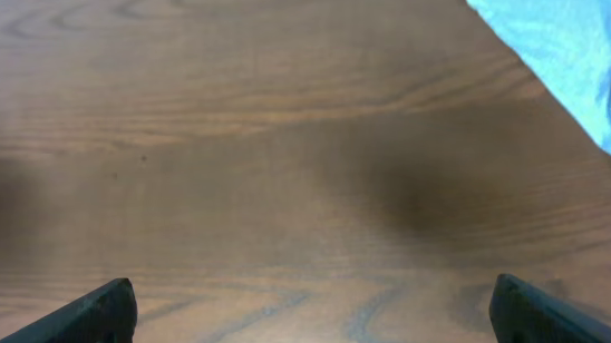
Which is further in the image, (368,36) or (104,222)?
(368,36)

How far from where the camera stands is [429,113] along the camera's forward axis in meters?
0.379

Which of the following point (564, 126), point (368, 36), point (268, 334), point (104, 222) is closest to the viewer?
point (268, 334)

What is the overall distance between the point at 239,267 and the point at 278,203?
2.89 inches

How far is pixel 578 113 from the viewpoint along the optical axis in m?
0.348

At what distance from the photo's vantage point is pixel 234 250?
358 millimetres

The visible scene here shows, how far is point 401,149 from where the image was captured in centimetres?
36.8

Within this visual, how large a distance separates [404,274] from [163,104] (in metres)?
0.344

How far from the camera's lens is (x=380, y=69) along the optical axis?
0.413 metres

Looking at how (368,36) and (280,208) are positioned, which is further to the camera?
(368,36)

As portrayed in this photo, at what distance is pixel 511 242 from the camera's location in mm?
313

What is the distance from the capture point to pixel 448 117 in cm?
37.3

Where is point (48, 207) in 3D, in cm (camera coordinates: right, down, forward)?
(-29.9, 4.2, 42.1)

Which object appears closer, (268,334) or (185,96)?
(268,334)

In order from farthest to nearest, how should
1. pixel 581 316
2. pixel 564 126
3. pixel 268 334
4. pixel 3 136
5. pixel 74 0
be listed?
pixel 74 0 → pixel 3 136 → pixel 564 126 → pixel 268 334 → pixel 581 316

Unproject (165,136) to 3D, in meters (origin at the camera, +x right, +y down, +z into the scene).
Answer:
(-0.166, -0.042, 0.431)

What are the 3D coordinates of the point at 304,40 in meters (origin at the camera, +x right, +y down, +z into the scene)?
(-0.001, -0.163, 0.451)

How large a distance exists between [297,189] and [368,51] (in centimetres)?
18.8

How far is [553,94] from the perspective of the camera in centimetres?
36.1

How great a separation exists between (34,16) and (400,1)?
569mm

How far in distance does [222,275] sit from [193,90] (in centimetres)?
23.3

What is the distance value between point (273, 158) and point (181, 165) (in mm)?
108

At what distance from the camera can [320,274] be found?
332 mm
